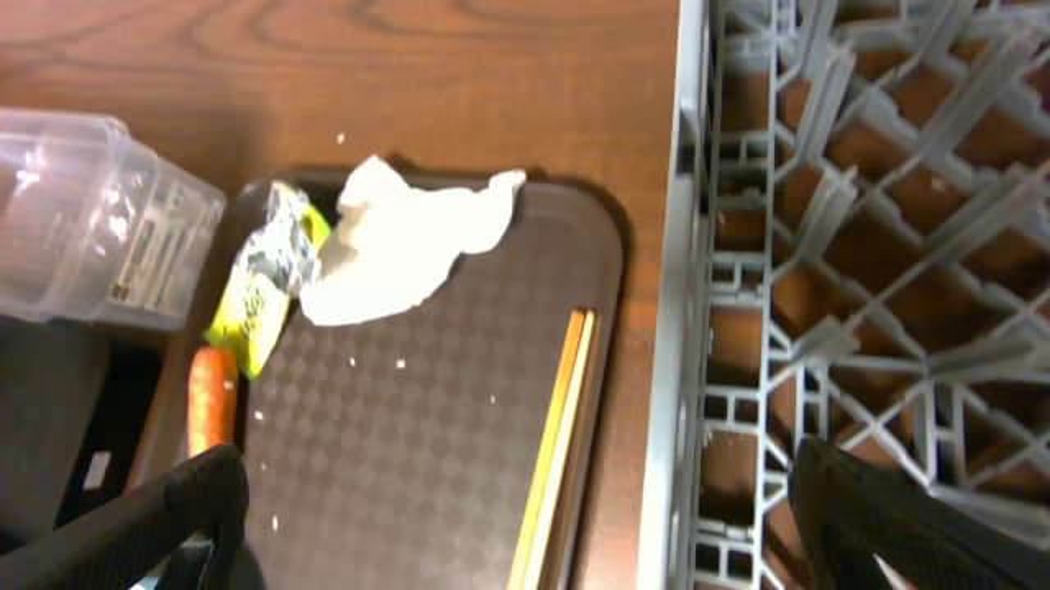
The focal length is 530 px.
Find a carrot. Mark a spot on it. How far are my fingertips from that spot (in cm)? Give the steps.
Where the fingertips would meet: at (518, 487), depth ≈ 9.5 cm
Carrot: at (214, 369), depth ≈ 34.5 cm
Ahead = object depth - fingertip depth = 34.5 - 9.5 = 25.0 cm
Right of the fingertips ≈ -19.9 cm
Down from the fingertips ≈ 1.6 cm
Distance = √(ahead² + right² + down²) = √(25.0² + (-19.9)² + 1.6²) = 32.0 cm
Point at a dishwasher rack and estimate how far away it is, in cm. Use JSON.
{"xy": [945, 199], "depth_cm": 24.8}
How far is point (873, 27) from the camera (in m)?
0.267
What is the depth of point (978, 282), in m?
0.229
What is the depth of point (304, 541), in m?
0.319
